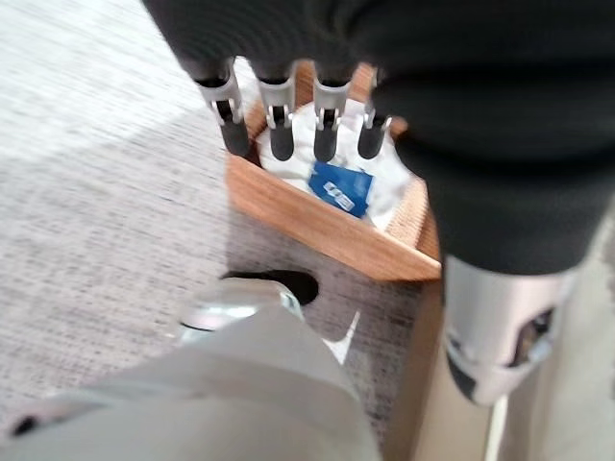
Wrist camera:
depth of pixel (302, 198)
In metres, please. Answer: 0.408 metres
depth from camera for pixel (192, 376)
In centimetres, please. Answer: 15.4 centimetres
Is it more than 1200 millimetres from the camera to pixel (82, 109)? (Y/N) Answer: N
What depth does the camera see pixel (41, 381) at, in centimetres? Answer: 48.8 centimetres
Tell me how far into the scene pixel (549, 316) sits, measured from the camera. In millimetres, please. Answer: 94 millimetres
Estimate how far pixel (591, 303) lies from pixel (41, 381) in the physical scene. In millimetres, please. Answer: 830 millimetres
